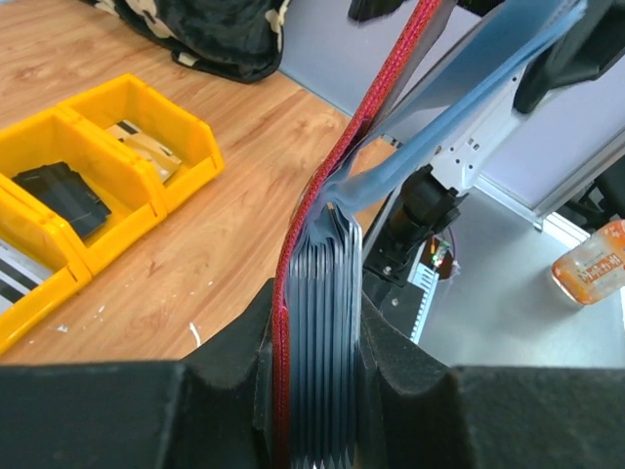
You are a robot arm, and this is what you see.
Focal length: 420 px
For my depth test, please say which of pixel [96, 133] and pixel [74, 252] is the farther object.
pixel [96, 133]
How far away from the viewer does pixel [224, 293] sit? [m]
0.533 meters
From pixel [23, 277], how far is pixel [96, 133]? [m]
0.183 meters
